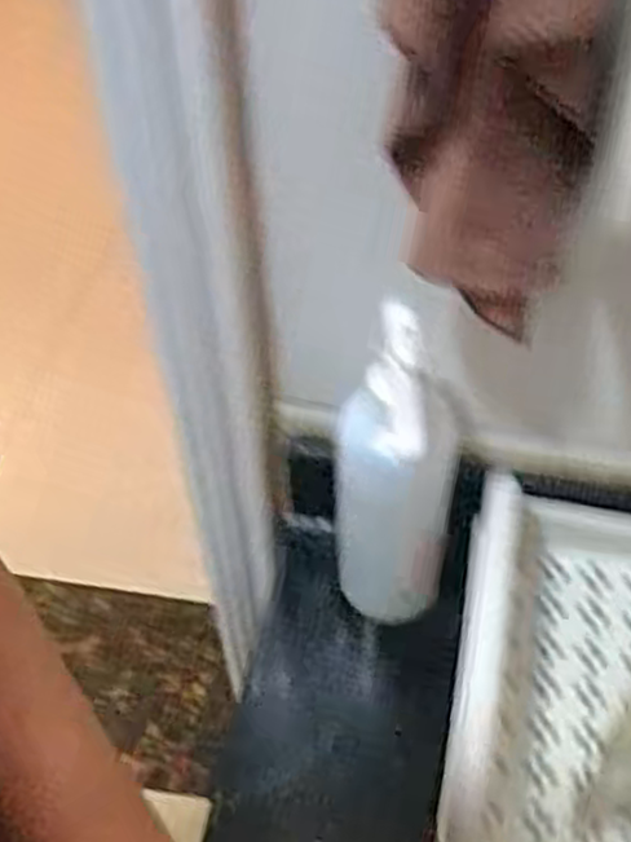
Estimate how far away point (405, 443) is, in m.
0.515
